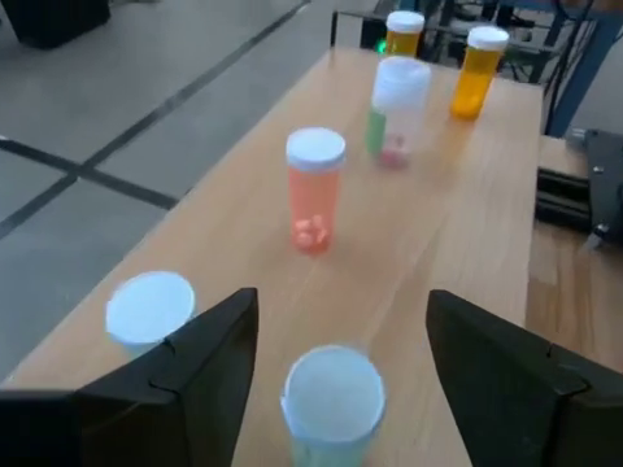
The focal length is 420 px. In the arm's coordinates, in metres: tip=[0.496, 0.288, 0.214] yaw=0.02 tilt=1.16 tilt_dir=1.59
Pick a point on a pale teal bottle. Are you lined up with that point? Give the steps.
Pale teal bottle: at (334, 397)
Spot straight below the gripper: (337, 424)
Offset right in the picture ≈ -0.005 m
Offset up in the picture ≈ -0.018 m, after correcting for the viewing angle (in raw pixels, the point is above the landing spot)
Picture right, in the arm's axes = (cos(yaw), sin(yaw)) = (cos(0.02), sin(0.02)) = (1.000, 0.020)
Picture up, in the arm's axes = (-sin(yaw), cos(yaw)) = (-0.020, 1.000)
Move = offset right · picture right + offset up · picture up = -0.005 · (1.000, 0.020) + (-0.018) · (-0.020, 1.000) = (-0.005, -0.018) m
Target = tip + move = (0.496, 0.288) + (-0.005, -0.018) = (0.491, 0.270) m
Distance to move = √((-0.005)² + (-0.018)²) = 0.019 m
Lined up (within 0.02 m)? 0.019 < 0.02, so yes
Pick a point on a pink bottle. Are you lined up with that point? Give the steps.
Pink bottle: at (313, 188)
Spot straight below the gripper: (337, 424)
Offset right in the picture ≈ -0.010 m
Offset up in the picture ≈ 0.091 m
Picture right, in the arm's axes = (cos(yaw), sin(yaw)) = (cos(0.02), sin(0.02)) = (1.000, 0.020)
Picture up, in the arm's axes = (-sin(yaw), cos(yaw)) = (-0.020, 1.000)
Move = offset right · picture right + offset up · picture up = -0.010 · (1.000, 0.020) + 0.091 · (-0.020, 1.000) = (-0.012, 0.091) m
Target = tip + move = (0.496, 0.288) + (-0.012, 0.091) = (0.484, 0.379) m
Distance to move = √((-0.012)² + 0.091²) = 0.092 m
Lined up (within 0.02 m)? 0.092 ≥ 0.02, so no
